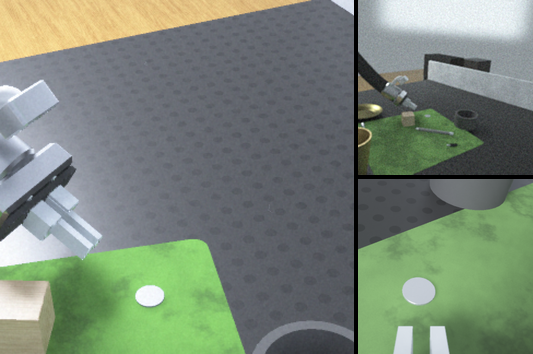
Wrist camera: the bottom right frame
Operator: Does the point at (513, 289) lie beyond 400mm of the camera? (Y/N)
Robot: N.
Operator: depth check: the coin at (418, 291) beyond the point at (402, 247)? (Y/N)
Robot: N.
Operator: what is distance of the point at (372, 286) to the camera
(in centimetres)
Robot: 16.2cm.
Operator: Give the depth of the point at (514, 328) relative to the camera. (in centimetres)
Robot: 16.1cm from the camera.
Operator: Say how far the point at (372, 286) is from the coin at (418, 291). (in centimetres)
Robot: Close to 3.3cm.
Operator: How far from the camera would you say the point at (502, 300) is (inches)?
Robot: Close to 6.9in.
